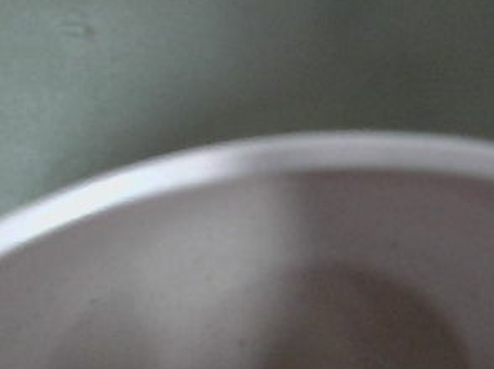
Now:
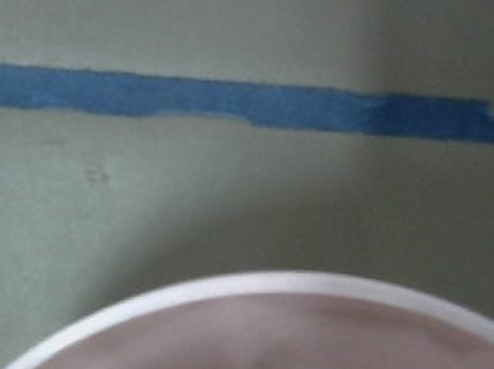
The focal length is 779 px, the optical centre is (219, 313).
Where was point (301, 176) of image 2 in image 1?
[362, 37]
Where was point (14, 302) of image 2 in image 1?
out of view
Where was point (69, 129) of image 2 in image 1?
out of view
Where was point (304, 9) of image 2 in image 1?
out of view
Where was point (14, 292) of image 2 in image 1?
out of view
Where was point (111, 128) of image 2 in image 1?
out of view
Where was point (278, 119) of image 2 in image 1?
out of view
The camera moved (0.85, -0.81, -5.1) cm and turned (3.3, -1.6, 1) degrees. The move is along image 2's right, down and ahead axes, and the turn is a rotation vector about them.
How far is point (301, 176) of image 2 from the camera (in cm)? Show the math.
In image 1: (362, 37)
Lens distortion: small
With the camera's turn undone = (362, 37) rotated by (-3.3, 1.6, -1) degrees = (377, 83)
Shift in y = 83 - 176 = -93 px
Pixels from centre = 83 - 313 = -230 px
Depth = (focal length · move down - pixels from centre · move ahead) / shift = (779 · (-0.81) - (-230) · (-5.1)) / (-93) = (-630.99 - 1173) / (-93) = -1803.99 / (-93) = 19.4 cm
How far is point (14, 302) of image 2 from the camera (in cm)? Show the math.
In image 1: out of view, so can't triangulate
Depth ≈ 20.1 cm
